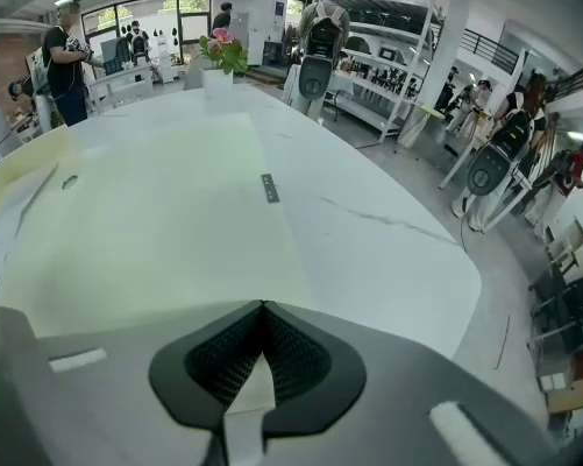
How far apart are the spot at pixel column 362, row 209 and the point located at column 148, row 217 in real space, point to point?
Approx. 23 cm.
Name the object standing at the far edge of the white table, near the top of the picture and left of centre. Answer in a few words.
A potted plant with pink flowers
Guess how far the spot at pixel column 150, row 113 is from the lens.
Approx. 25 cm.
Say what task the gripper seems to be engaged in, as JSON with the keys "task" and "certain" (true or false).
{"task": "working at a white table with a small flat metal piece with holes lying on a pale yellow sheet; the exact task is unclear", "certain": false}
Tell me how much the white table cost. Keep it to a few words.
Can't tell from the photo
